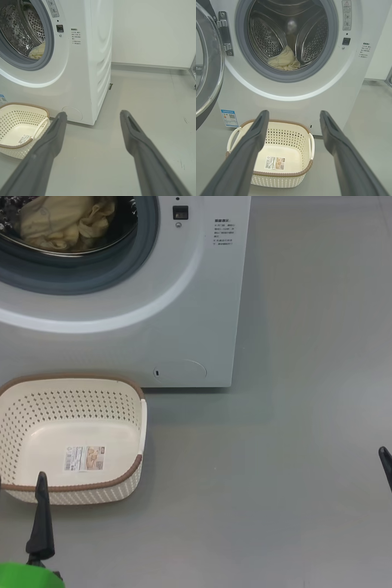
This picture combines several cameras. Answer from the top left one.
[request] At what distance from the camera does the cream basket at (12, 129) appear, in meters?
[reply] 0.703 m.
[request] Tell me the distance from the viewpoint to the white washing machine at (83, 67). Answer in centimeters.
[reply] 47.4 cm.
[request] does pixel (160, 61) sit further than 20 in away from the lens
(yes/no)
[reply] Yes.
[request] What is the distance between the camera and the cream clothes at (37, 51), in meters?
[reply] 0.694 m.
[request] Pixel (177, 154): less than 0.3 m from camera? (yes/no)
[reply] No.
